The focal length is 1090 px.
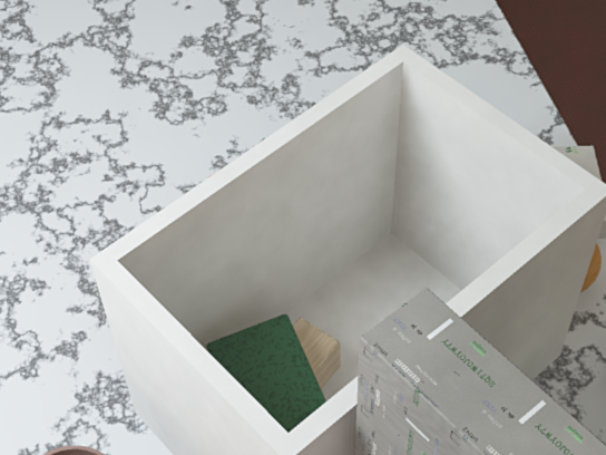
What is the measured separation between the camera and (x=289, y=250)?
895mm

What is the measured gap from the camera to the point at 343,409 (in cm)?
66.1

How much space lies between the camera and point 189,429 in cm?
78.7

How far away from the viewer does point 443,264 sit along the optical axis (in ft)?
3.19

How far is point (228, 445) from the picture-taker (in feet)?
2.38

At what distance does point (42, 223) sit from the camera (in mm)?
1031

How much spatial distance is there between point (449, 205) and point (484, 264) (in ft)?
0.19

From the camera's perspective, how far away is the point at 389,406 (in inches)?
23.95

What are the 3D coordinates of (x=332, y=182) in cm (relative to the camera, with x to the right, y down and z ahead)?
(2.4, -3.6, 87.7)

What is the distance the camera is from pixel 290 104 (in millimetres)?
1119

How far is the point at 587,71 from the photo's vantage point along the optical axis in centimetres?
211.0

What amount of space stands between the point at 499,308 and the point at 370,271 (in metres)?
0.25

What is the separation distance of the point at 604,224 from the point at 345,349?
10.26 inches

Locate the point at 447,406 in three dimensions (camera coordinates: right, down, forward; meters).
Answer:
(0.073, 0.091, 0.561)

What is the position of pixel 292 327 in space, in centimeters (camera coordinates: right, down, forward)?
(-0.8, 7.9, 86.4)
